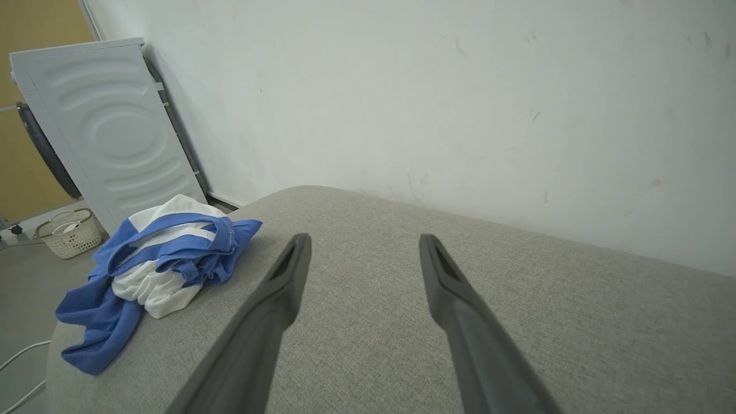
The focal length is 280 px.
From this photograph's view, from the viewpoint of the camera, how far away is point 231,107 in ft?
3.493

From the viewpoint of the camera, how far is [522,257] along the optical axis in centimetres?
31.6

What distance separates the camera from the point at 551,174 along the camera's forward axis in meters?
0.434

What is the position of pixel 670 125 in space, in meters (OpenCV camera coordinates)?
(0.364, -0.096, 0.318)

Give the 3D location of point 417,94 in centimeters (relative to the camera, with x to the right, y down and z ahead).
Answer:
(9.7, -20.9, 52.9)

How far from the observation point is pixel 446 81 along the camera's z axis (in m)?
0.482

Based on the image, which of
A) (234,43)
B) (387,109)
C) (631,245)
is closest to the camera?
(631,245)

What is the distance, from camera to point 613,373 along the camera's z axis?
0.613 ft

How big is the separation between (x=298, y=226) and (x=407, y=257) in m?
0.197

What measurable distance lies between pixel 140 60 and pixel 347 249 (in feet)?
5.085

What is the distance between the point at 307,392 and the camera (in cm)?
21.2

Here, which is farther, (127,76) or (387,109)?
(127,76)

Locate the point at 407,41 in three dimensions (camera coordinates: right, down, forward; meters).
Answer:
(0.075, -0.291, 0.495)

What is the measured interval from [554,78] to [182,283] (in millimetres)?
541

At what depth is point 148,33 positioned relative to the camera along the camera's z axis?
128.4 cm

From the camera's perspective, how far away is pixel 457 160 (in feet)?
1.752

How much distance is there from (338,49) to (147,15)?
120.2 cm

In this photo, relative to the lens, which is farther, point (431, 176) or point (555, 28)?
point (431, 176)

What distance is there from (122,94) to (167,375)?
4.995 ft

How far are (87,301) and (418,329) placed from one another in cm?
37.1

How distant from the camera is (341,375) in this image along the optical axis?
218 mm

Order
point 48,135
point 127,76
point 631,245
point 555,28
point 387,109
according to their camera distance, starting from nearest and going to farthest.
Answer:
point 555,28
point 631,245
point 387,109
point 48,135
point 127,76

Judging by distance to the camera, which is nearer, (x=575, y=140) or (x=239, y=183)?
(x=575, y=140)
